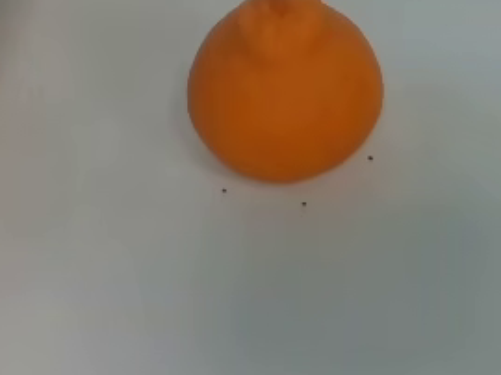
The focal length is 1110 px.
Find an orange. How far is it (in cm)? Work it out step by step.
Pixel: (284, 86)
Edge pixels: (218, 159), (350, 21)
Size in pixels = sqrt((350 - 218)^2 + (159 - 21)^2) = 191 px
Physical size ≈ 8.1 cm
Depth = focal length * physical size / size in pixels = 1110 * 8.1 / 191 = 47.1 cm
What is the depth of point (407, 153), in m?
0.500
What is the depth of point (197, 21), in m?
0.567
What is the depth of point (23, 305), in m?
0.454
